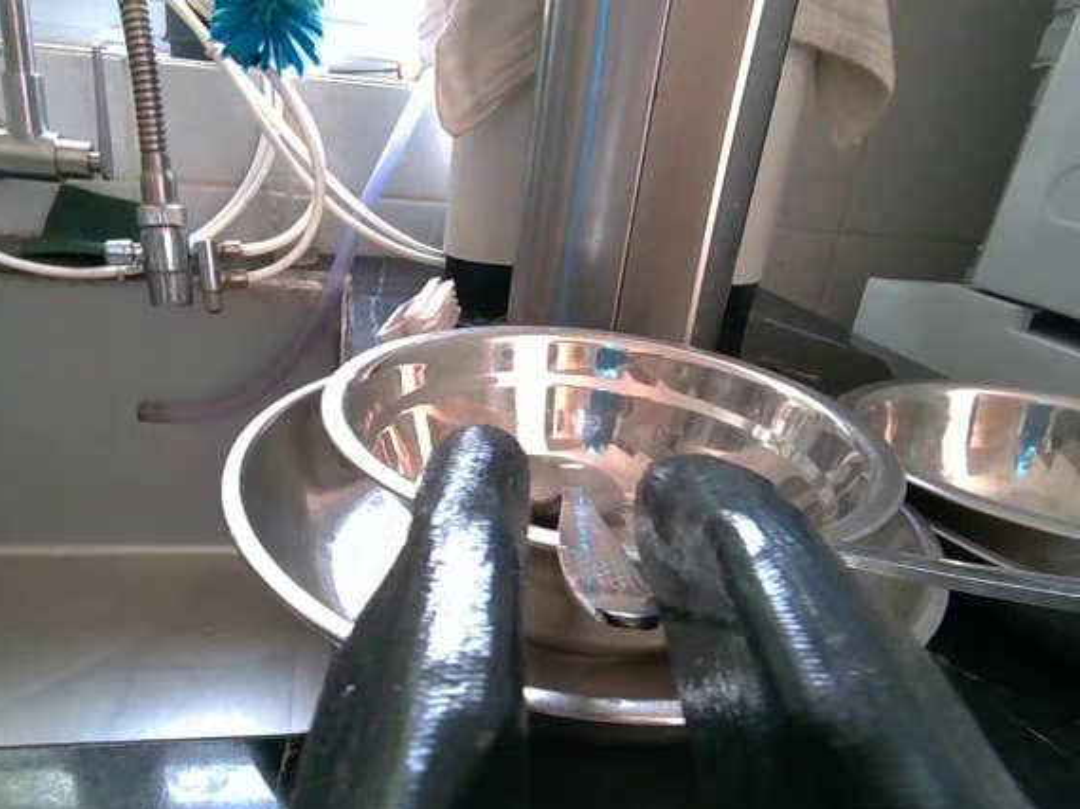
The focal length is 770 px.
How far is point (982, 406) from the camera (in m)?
0.260
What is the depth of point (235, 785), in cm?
13.3
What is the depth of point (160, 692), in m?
0.469
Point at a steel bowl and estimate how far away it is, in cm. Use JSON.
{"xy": [597, 402], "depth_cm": 22.8}
